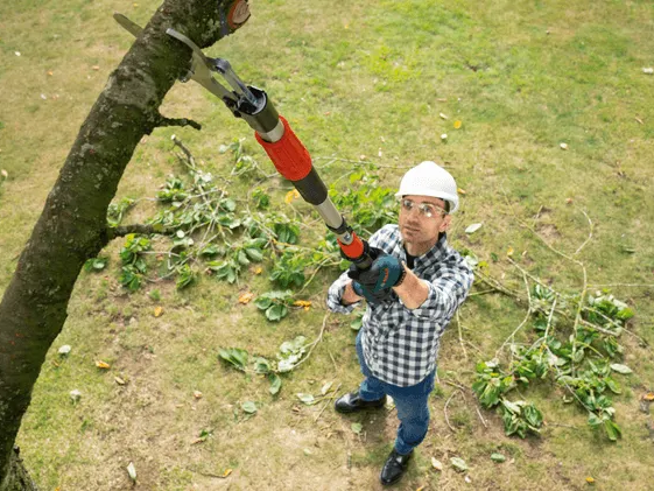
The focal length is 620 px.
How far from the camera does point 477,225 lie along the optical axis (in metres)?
6.41

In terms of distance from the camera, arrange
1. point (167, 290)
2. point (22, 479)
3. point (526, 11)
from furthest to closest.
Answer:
point (526, 11), point (167, 290), point (22, 479)

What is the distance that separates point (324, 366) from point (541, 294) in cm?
214

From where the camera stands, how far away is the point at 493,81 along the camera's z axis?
326 inches

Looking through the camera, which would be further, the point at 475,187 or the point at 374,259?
the point at 475,187

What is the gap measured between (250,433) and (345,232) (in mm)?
2804

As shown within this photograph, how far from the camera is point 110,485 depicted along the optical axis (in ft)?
15.4

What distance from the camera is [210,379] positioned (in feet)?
17.4

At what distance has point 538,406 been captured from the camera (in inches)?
200

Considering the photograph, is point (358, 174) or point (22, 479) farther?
point (358, 174)

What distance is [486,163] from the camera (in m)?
7.15

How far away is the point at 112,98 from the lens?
2.42m

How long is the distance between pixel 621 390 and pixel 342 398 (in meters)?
2.35

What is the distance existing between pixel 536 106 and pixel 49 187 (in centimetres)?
604

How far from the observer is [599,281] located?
6.00 metres

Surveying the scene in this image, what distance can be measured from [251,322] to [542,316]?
267 centimetres

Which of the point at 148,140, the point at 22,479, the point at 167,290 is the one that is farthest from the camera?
the point at 148,140

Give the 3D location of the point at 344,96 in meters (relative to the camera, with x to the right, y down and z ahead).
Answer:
(0.23, -1.96, 8.11)

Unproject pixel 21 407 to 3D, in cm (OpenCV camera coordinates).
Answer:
(-133, 70, 267)

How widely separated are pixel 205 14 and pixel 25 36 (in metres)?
8.42

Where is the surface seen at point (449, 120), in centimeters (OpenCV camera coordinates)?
(153, -156, 772)

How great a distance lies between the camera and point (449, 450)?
15.8ft
